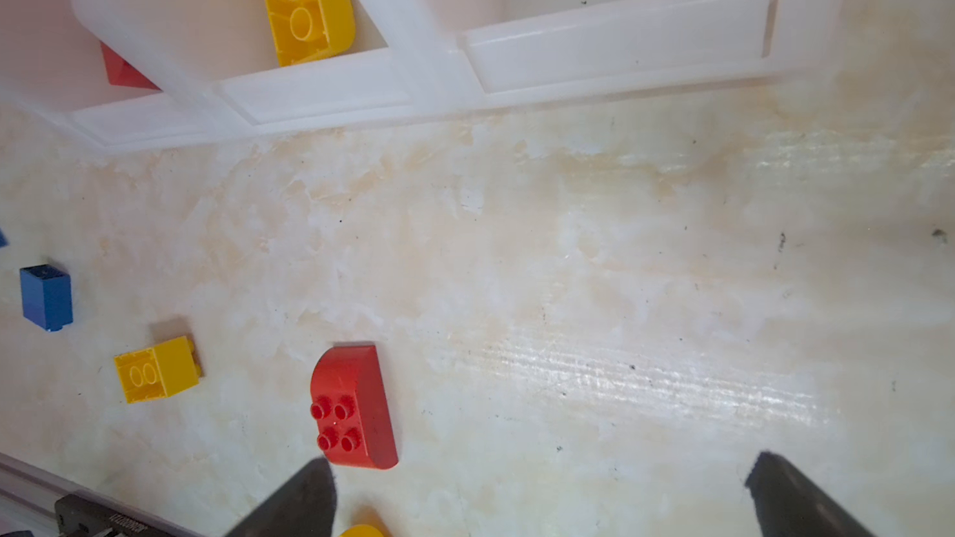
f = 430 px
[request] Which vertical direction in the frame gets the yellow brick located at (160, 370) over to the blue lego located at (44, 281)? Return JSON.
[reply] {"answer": "up"}
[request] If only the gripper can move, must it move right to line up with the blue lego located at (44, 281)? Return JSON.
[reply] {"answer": false}
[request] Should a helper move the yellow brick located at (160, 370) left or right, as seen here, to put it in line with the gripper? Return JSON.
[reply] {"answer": "right"}
